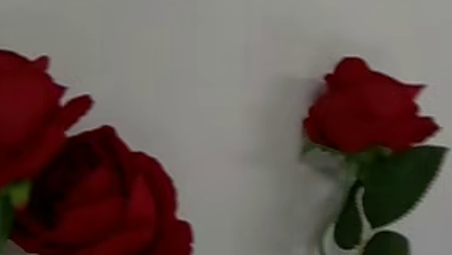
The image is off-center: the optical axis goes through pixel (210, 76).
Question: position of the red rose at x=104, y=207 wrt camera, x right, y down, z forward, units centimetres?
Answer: (-5.0, 6.1, 28.6)

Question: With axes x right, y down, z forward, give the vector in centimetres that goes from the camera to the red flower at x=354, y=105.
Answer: (9.5, 1.9, 40.8)

